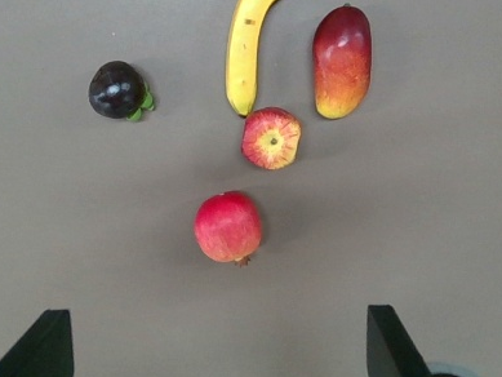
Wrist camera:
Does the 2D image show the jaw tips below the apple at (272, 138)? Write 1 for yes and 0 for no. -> 1
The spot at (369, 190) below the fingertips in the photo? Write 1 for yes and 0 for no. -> 0
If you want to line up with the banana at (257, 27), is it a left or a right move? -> Right
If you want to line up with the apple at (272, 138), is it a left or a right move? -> Right
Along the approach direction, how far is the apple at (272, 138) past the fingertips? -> 0.370 meters
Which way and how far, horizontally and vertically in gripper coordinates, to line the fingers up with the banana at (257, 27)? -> Right: 0.013 meters; up: 0.138 meters
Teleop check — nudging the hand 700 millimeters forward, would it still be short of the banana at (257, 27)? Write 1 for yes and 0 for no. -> 0
